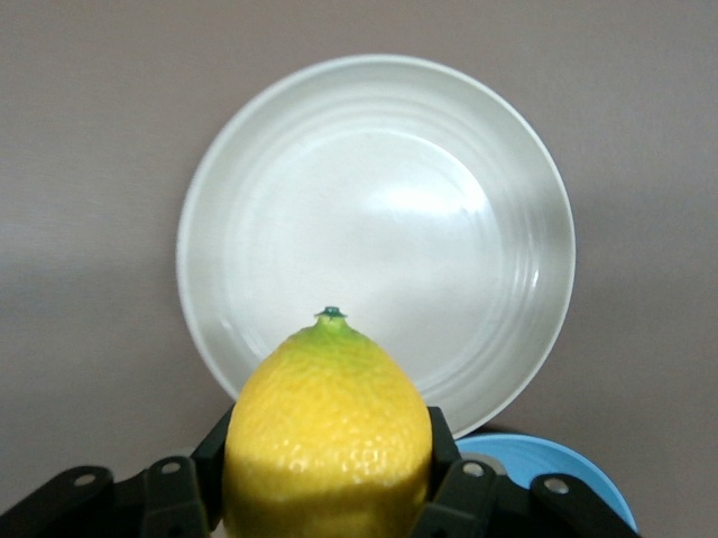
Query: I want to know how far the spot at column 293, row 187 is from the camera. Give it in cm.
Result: 21.8 centimeters
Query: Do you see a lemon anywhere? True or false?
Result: true
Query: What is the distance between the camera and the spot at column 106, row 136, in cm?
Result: 21.0 centimeters
